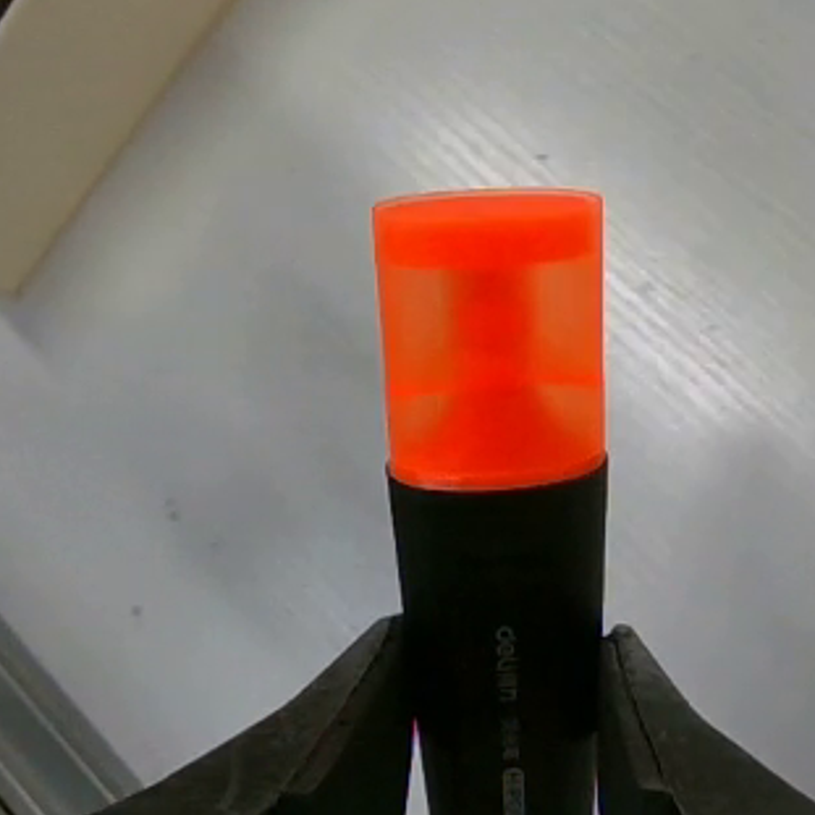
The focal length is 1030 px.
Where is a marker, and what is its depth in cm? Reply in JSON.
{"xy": [488, 273], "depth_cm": 11.1}
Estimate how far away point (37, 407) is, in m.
0.384
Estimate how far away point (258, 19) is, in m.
0.356
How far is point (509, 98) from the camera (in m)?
0.333
